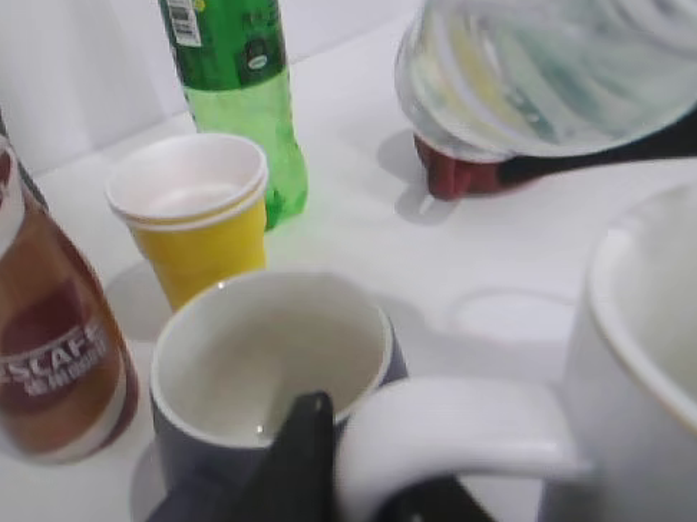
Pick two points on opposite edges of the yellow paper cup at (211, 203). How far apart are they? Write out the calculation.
Physical size ≈ 6.5 cm
Opposite edges: (135, 241), (267, 176)
Apparent size = √((267 - 135)² + (241 - 176)²) = 147 px
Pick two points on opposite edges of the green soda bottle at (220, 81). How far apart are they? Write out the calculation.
Physical size ≈ 5.6 cm
Opposite edges: (183, 88), (286, 71)
Apparent size = √((286 - 183)² + (88 - 71)²) = 104 px
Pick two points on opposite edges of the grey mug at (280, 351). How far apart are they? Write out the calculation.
Physical size ≈ 7.6 cm
Opposite edges: (152, 397), (386, 314)
Apparent size = √((386 - 152)² + (397 - 314)²) = 248 px
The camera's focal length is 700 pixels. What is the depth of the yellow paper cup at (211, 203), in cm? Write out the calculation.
Depth = focal length × physical size / apparent size = 700 × 6.5 / 147 = 31.0 cm
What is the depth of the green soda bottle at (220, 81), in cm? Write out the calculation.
Depth = focal length × physical size / apparent size = 700 × 5.6 / 104 = 37.7 cm
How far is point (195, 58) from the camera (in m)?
0.363
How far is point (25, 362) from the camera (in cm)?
26.1
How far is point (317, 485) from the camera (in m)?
0.087
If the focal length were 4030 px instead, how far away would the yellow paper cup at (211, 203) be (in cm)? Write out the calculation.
Depth = focal length × physical size / apparent size = 4030 × 6.5 / 147 = 178.2 cm
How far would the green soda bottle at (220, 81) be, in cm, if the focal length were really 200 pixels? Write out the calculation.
Depth = focal length × physical size / apparent size = 200 × 5.6 / 104 = 10.8 cm
